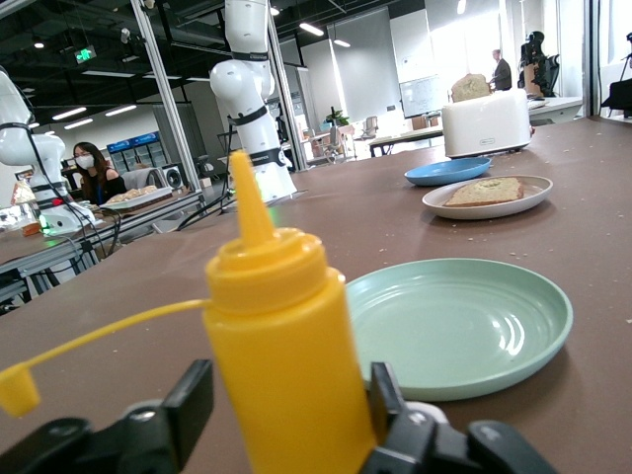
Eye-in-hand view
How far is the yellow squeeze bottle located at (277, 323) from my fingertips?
7.0 centimetres

